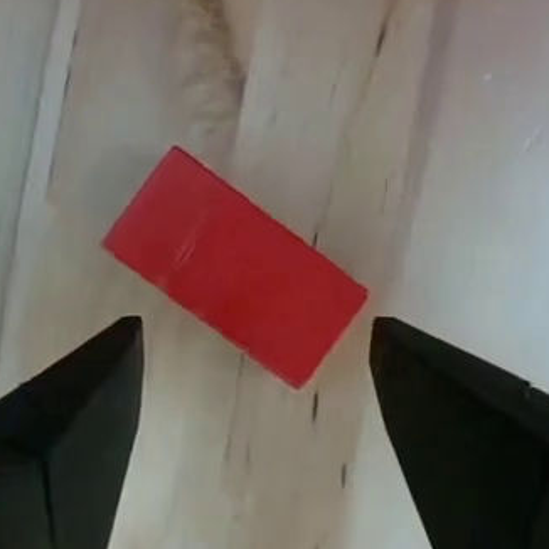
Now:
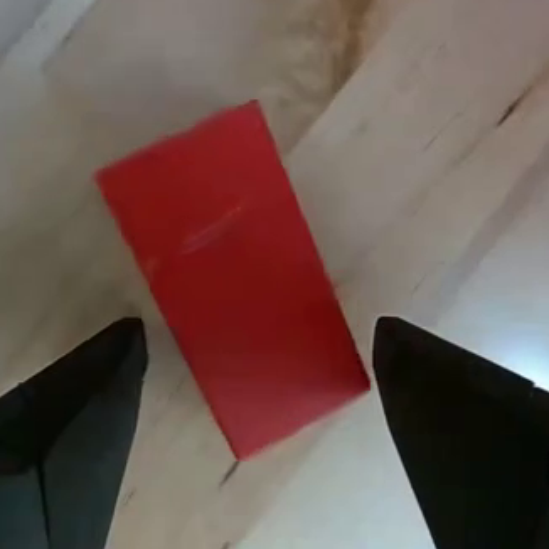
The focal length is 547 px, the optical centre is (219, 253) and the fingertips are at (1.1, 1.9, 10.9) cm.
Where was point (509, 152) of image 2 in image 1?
[401, 66]
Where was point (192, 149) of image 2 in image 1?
[154, 193]
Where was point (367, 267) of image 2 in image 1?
[334, 212]
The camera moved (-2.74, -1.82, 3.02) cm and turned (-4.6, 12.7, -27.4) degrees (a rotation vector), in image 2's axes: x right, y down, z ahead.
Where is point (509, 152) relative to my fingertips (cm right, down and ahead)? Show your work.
Match in image 1: (401, 66)
Lens distortion: small
Without the rotation = (401, 66) rotated by (4.6, -12.7, 27.4) degrees = (352, 105)
Parallax in x = 352 - 509 = -157 px
Pixels from centre = 352 - 219 = 133 px
Depth = (focal length * move right - pixels from centre * move ahead) / parallax = (547 * (-2.74) - 133 * 3.02) / (-157) = (-1498.78 - 401.66) / (-157) = -1900.44 / (-157) = 12.1 cm
Right of the camera = (x - centre x) * depth / focal length = (509 - 219) * 12.1 / 547 = 6.4 cm
Down from the camera = (y - centre y) * depth / focal length = (152 - 253) * 12.1 / 547 = -2.2 cm
From the fingertips = (right, down, depth) - fingertips = (6.4, -2.2, 12.1) - (1.1, 1.9, 10.9) = (5.3, -4.1, 1.2) cm
Would the fingertips close on that exact spot? no
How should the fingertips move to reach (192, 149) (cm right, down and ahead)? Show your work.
Match in image 1: (154, 193)
Lens distortion: small
Without the rotation = (154, 193) rotated by (4.6, -12.7, 27.4) degrees = (77, 91)
Parallax in x = 77 - 192 = -115 px
Pixels from centre = 77 - 219 = -142 px
Depth = (focal length * move right - pixels from centre * move ahead) / parallax = (547 * (-2.74) - (-142) * 3.02) / (-115) = (-1498.78 - (-428.84)) / (-115) = -1069.94 / (-115) = 9.3 cm
Right of the camera = (x - centre x) * depth / focal length = (192 - 219) * 9.3 / 547 = -0.5 cm
Down from the camera = (y - centre y) * depth / focal length = (149 - 253) * 9.3 / 547 = -1.8 cm
From the fingertips = (right, down, depth) - fingertips = (-0.5, -1.8, 9.3) - (1.1, 1.9, 10.9) = (-1.6, -3.7, -1.6) cm
Would the fingertips close on that exact spot? no
